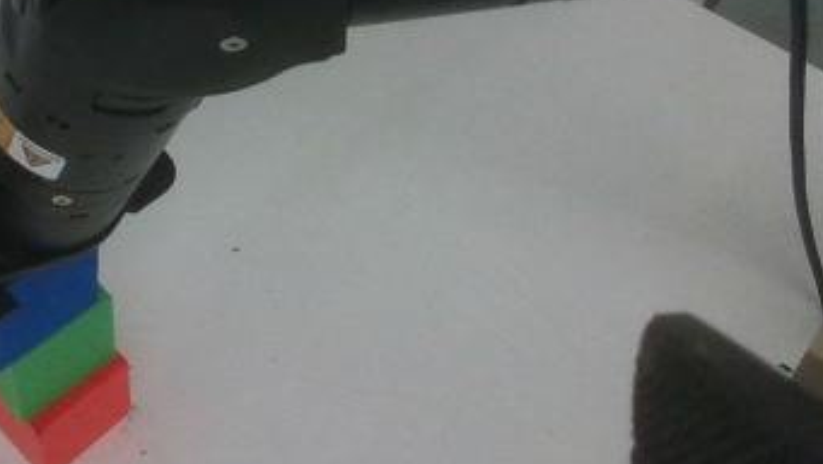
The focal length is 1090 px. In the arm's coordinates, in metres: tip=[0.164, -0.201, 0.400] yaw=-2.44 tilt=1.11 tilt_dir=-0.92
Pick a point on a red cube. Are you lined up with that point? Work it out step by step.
Red cube: pixel (63, 419)
Spot straight below the gripper: below the picture
Error right in the picture ~ -0.066 m
Error up in the picture ~ 0.165 m
Picture right, in the arm's axes = (cos(yaw), sin(yaw)) = (cos(-2.44), sin(-2.44)) = (-0.764, -0.645)
Picture up, in the arm's axes = (-sin(yaw), cos(yaw)) = (0.645, -0.764)
Move = error right * picture right + error up * picture up = -0.066 * (-0.764, -0.645) + 0.165 * (0.645, -0.764) = (0.157, -0.083) m
Goal = tip + move = (0.164, -0.201) + (0.157, -0.083) = (0.321, -0.284) m
Length of the move = sqrt(0.157**2 + (-0.083)**2) = 0.178 m
Lined up (within 0.02 m)? 0.178 >= 0.02, so no
